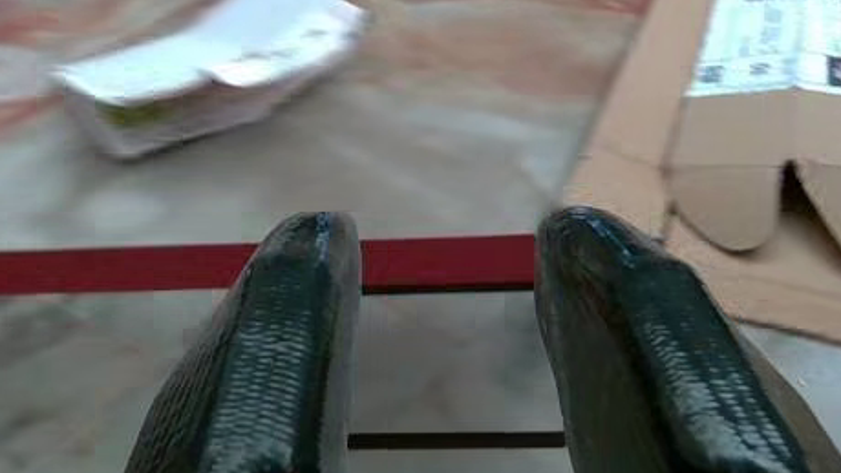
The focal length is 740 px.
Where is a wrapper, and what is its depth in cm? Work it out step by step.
Pixel: (216, 55)
Endpoints: (83, 129), (348, 2)
Apparent size = sqrt((348 - 83)**2 + (129 - 2)**2) = 294 px
True size ~ 10.8 cm
Distance from the camera = focal length * true size / apparent size = 740 * 10.8 / 294 = 27.2 cm
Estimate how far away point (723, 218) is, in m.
0.19
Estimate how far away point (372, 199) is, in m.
0.23
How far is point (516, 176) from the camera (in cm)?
22.8
